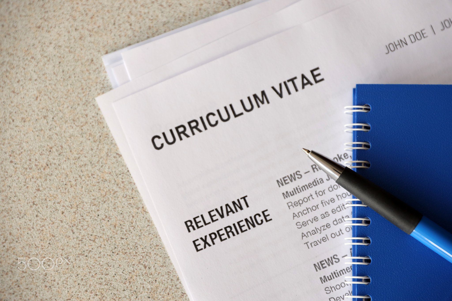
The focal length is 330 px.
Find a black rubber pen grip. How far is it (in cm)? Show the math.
Pixel: (380, 200)
Opposite edges: (341, 173), (416, 225)
Size in the image = sqrt((416 - 341)^2 + (225 - 173)^2) = 91 px
True size: about 3.8 cm
Distance from the camera = focal length * true size / size in the image = 330 * 3.8 / 91 = 13.8 cm
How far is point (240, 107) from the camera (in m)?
0.159
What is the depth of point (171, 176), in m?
0.158
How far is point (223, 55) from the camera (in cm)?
16.0
